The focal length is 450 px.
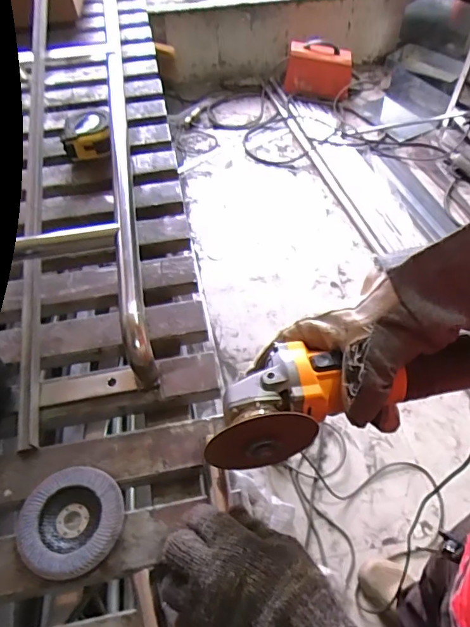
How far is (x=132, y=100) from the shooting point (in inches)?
31.74

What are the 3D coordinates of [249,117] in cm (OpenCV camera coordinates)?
(6.7, -92.3, 213.4)

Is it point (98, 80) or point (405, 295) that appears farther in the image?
point (98, 80)

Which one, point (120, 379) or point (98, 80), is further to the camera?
point (98, 80)

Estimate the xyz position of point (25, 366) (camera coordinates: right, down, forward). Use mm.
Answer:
(-220, 56, 477)

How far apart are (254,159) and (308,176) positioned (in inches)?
9.87

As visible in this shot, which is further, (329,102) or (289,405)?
(329,102)

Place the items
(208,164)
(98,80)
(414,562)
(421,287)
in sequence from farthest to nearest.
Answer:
(208,164) → (414,562) → (98,80) → (421,287)

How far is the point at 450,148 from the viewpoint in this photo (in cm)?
194.3

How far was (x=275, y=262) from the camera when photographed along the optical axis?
1.65 meters

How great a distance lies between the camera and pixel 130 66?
875mm

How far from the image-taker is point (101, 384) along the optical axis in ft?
1.57

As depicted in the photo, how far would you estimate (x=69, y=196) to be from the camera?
2.136 feet

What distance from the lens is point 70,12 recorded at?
93.5 cm

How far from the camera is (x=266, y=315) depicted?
1.52 metres

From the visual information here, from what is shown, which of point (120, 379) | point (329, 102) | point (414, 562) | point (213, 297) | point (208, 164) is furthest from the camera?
point (329, 102)

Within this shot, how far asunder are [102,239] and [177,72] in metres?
2.00

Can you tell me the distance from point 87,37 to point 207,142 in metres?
1.13

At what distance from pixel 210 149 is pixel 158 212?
150.4 cm

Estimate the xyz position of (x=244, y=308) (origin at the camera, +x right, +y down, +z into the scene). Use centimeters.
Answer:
(3.1, -1.8, 153.9)

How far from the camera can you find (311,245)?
171.1cm

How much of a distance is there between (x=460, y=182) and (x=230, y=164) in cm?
96.1

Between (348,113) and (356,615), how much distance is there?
6.525 feet
